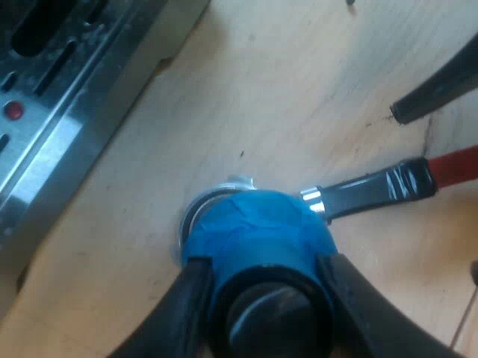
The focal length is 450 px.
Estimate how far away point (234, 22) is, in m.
0.321
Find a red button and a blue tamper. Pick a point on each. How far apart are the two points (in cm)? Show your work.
Red button: pixel (13, 110), depth ≈ 23.7 cm
Blue tamper: pixel (254, 230), depth ≈ 11.9 cm
Difference across the image ≈ 13.3 cm
Depth difference = 23.7 − 11.9 = 11.8 cm
Total distance = √(difference across the image² + depth difference²) = √(13.3² + 11.8²) = 17.8 cm
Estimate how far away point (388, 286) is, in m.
0.291
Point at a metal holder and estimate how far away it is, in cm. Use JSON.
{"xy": [196, 208], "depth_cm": 28.7}
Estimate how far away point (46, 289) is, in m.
0.272
